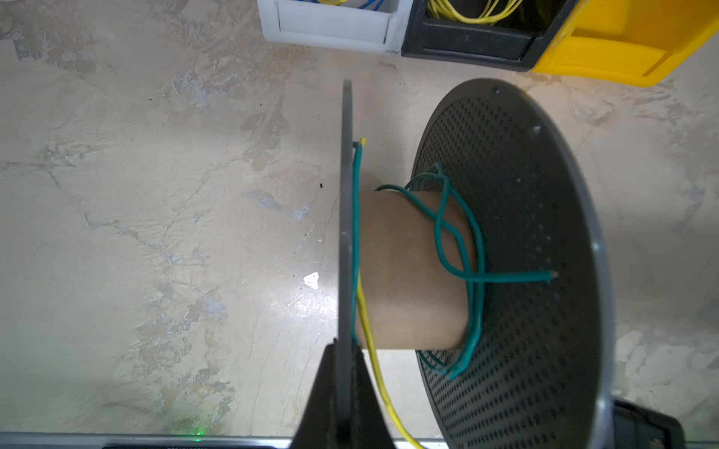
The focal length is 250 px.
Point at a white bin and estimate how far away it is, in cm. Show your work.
Position in the image: (343, 27)
Edge pixels: (261, 26), (406, 26)
Size in the image = 406 - 261 = 145 px
Physical size ≈ 12.0 cm
Distance = focal length * physical size / size in the image = 250 * 12.0 / 145 = 20.7 cm
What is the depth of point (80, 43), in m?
0.24
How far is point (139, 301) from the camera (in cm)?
26.8
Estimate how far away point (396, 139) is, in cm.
25.9
